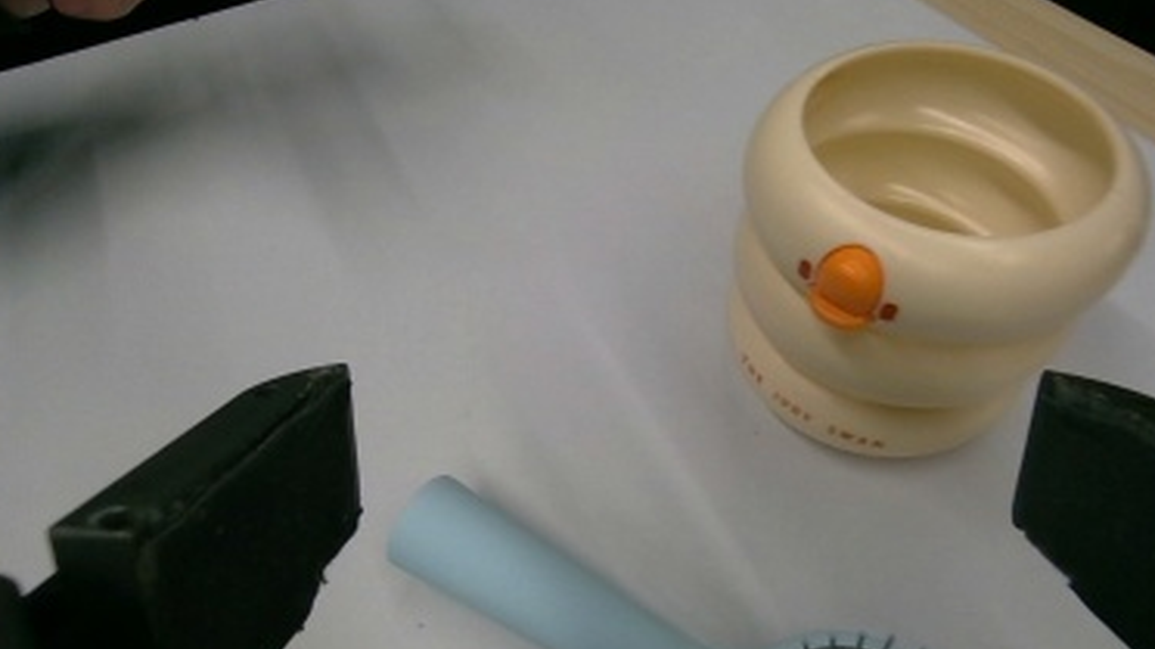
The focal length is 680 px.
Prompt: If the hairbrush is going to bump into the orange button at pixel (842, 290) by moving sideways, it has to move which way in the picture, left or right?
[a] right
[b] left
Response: a

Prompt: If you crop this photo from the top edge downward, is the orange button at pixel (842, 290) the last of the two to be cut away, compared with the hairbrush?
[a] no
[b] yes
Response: a

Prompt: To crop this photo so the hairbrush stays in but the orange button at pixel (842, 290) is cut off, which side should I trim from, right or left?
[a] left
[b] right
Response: b

